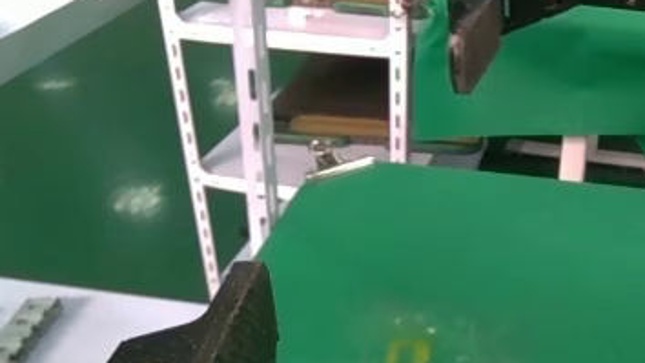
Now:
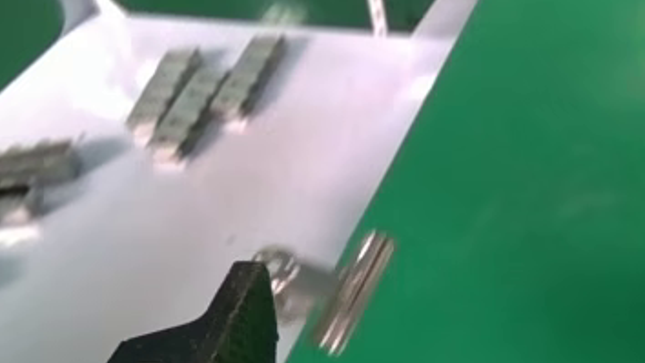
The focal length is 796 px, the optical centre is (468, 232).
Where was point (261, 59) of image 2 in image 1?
[30, 324]
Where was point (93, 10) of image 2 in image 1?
out of view
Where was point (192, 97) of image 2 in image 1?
out of view
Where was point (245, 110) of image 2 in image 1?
out of view
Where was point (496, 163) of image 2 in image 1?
out of view
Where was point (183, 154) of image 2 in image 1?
out of view
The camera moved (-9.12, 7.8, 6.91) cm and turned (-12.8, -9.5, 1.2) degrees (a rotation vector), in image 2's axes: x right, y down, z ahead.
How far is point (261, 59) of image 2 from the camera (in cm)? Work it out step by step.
Match in image 1: (30, 324)
Lens distortion: small
With the camera's turn undone = (30, 324) rotated by (12.8, 9.5, -1.2) degrees = (190, 152)
Parallax in y = 152 - 59 = 93 px
Pixels from centre = 152 - 232 = -80 px
Depth = (focal length * move down - pixels from centre * move ahead) / parallax = (796 * 7.8 - (-80) * 6.91) / 93 = (6208.8 - (-552.8)) / 93 = 6761.6 / 93 = 72.7 cm
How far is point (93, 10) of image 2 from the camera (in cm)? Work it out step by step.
Match in image 1: out of view, so can't triangulate
Depth by eye ~ 80.5 cm
